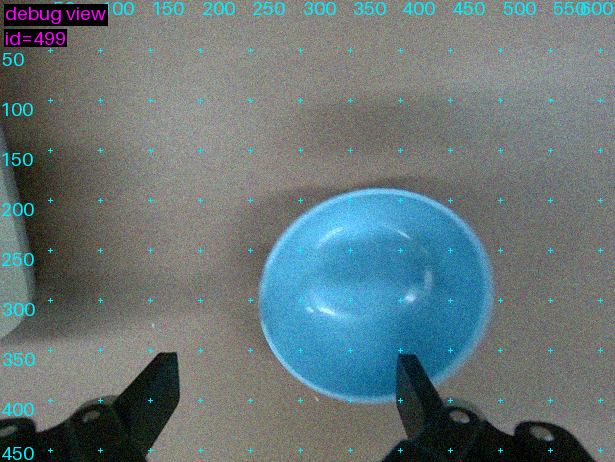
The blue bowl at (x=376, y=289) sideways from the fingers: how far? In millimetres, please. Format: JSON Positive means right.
{"right_mm": 54}
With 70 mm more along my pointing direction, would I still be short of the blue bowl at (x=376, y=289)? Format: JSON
{"value": true}
